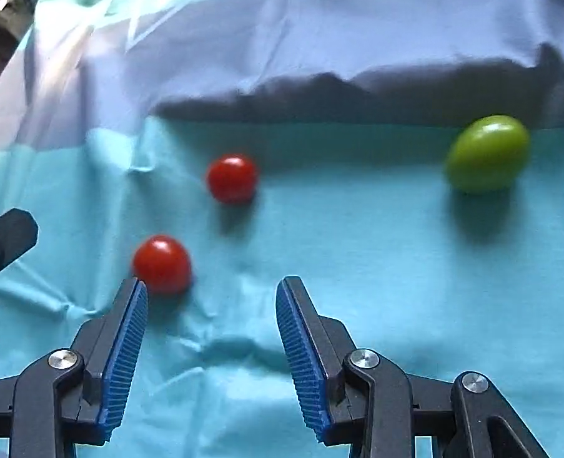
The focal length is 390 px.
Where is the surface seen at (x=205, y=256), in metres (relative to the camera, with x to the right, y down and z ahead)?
(-0.042, 0.016, 0.209)

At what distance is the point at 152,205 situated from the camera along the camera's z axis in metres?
0.212

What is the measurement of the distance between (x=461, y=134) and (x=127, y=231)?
7.08 inches

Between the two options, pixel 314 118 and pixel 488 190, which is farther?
pixel 314 118

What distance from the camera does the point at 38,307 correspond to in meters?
0.224

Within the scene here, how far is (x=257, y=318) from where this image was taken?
18.3 centimetres

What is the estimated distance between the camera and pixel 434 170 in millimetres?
185

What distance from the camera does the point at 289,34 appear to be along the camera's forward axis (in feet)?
0.785

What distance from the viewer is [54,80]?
1.032ft

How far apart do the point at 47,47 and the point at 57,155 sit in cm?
15.3

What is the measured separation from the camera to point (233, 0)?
28.8cm

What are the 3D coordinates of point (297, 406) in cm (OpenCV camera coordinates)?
(1.0, 7.9, 16.0)

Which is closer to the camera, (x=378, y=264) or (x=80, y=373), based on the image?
(x=80, y=373)

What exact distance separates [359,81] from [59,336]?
23.0cm

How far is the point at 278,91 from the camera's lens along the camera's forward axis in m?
0.199

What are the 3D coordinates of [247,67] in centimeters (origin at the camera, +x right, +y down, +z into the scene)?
(-2.0, -10.4, 23.3)

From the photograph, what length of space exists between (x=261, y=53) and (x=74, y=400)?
0.750 feet

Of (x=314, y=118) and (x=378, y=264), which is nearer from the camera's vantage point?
(x=378, y=264)

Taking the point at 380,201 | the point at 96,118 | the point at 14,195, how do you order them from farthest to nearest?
the point at 14,195, the point at 96,118, the point at 380,201

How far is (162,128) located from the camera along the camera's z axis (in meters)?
0.223

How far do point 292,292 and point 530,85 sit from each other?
157 millimetres

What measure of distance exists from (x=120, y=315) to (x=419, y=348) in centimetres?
12.4

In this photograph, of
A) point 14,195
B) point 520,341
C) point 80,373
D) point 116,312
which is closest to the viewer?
point 80,373
